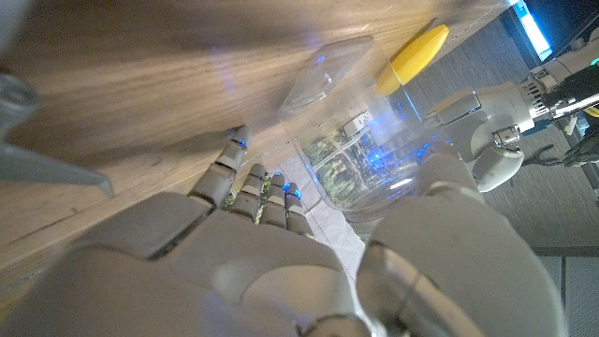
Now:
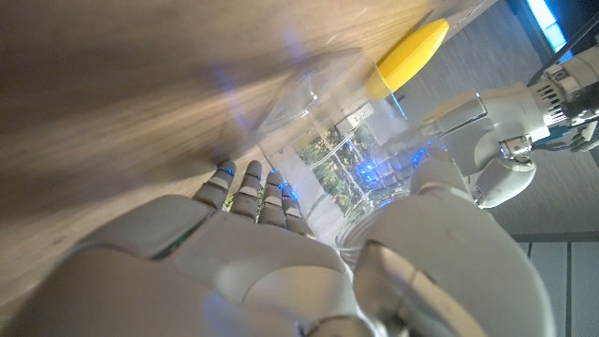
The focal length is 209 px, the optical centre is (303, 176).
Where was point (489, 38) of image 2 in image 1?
[485, 56]
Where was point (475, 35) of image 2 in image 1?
[473, 52]
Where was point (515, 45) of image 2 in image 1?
[510, 63]
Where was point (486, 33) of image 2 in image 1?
[483, 50]
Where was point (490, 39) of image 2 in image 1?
[487, 56]
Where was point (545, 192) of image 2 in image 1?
[539, 205]
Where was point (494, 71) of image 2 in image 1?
[490, 87]
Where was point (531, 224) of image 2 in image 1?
[525, 237]
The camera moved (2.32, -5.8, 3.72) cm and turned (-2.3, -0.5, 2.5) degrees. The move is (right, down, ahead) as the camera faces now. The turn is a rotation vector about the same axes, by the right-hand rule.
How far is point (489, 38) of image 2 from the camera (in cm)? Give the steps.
Match in image 1: (485, 56)
Lens distortion: small, but non-square pixels can throw off triangulation
Estimated depth ≈ 170.1 cm
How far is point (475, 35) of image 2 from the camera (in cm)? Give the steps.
Match in image 1: (473, 52)
Lens distortion: small, but non-square pixels can throw off triangulation
Estimated depth ≈ 173.7 cm
